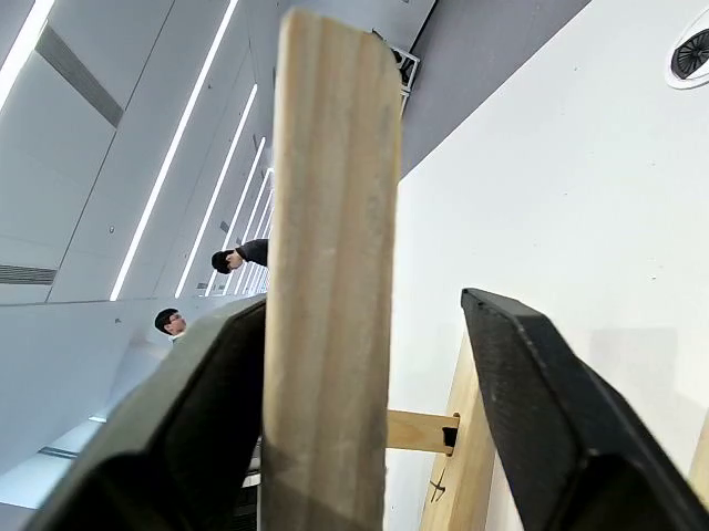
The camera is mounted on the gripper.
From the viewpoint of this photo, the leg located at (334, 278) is 2.7 inches away.
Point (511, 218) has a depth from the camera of 11.8 inches.
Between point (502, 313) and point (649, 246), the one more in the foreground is point (502, 313).
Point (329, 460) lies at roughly 2.6 inches from the camera.
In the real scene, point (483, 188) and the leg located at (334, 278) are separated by 13.2 inches, point to point.
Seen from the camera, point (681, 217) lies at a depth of 6.4 inches.
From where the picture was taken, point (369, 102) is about 2.9 inches away.
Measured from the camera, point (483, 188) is 14.2 inches away.
